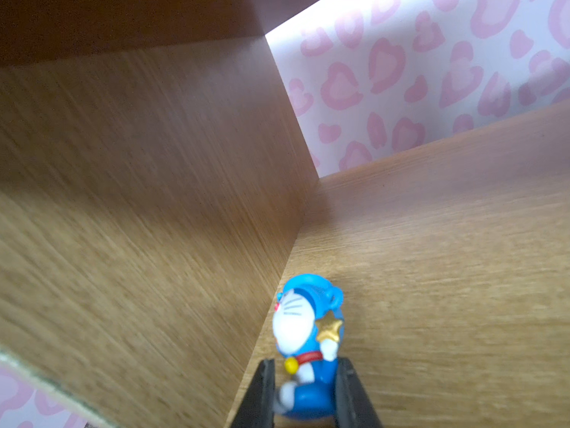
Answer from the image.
(1) Wrist camera view: which way, up or down, to aim the gripper at the blue toy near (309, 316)?
Solution: up
(2) How far forward along the gripper's axis does the blue toy sit relative to the gripper's fingertips?
Solution: 0.3 inches
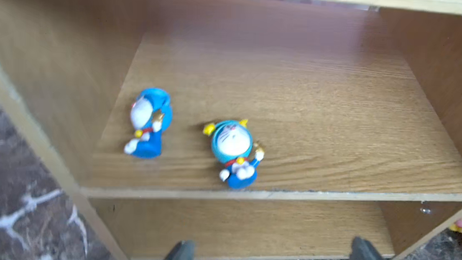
(3) How far forward along the gripper's axis does the blue-white toy near (150, 114) sit relative to the gripper's fingertips?
Solution: 4.4 inches
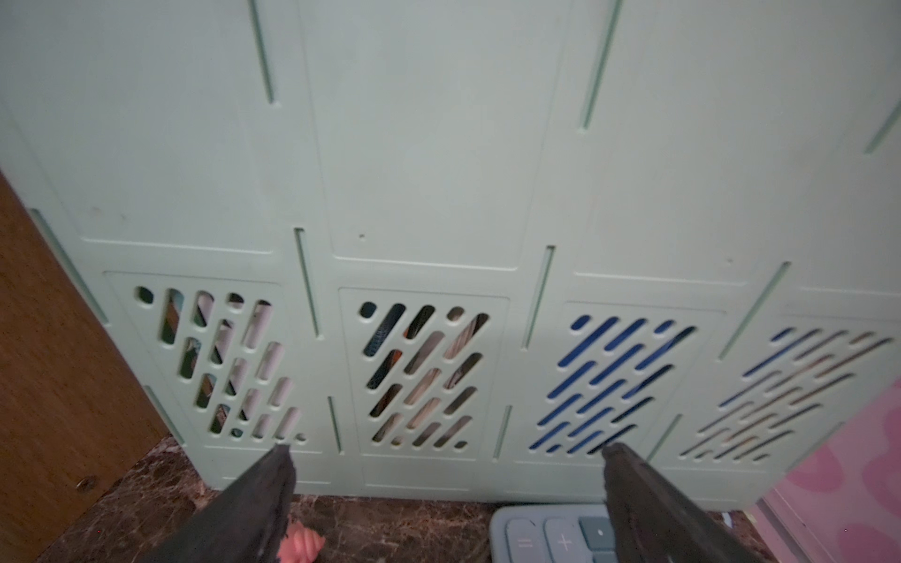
(4) How far forward along the gripper's axis does the calculator sit relative to the gripper's fingertips?
Solution: 1.4 inches
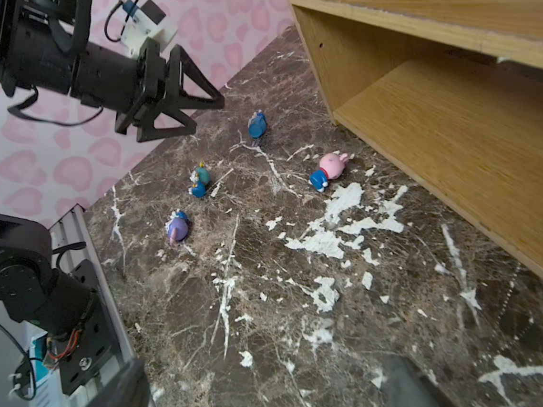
(5) How far forward along the gripper's axis does the blue toy near (258, 122) sit relative to the gripper's fingertips?
Solution: 17.4 inches
